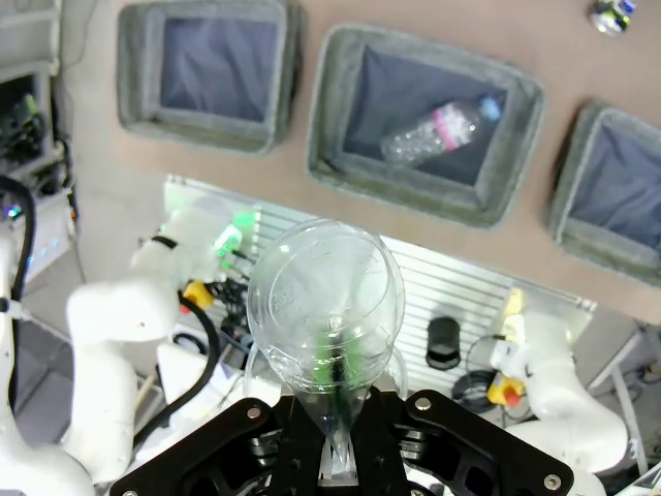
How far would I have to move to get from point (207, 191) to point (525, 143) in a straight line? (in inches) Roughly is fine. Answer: 26 inches.
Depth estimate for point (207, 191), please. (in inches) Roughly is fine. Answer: 32 inches.
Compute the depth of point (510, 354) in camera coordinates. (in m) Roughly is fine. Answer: 0.77 meters.
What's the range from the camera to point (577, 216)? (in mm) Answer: 505 millimeters.
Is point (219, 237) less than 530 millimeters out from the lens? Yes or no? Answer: No.
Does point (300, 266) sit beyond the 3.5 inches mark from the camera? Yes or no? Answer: Yes.
